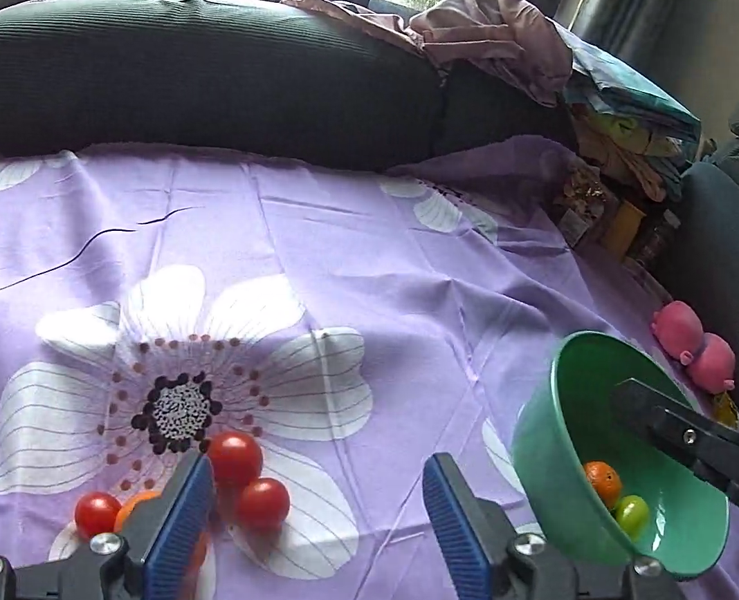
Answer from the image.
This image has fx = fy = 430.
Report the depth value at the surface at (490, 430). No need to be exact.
25 centimetres.
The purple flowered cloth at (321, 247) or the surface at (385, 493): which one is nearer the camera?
The surface at (385, 493).
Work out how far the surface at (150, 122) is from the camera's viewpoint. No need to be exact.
45 centimetres.
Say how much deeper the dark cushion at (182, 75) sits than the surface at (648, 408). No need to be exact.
31 centimetres.
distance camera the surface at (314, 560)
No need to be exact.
18 centimetres.
